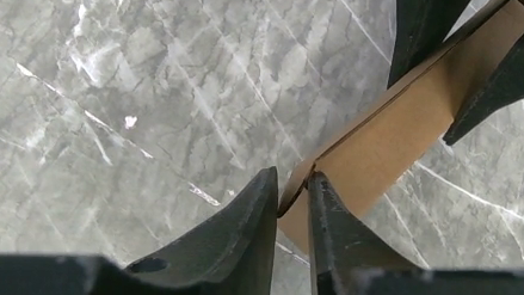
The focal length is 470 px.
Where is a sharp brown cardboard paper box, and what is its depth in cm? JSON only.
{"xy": [367, 158], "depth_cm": 16.5}
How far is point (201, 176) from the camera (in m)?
0.232
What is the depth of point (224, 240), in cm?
9.4
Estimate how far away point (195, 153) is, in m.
0.234
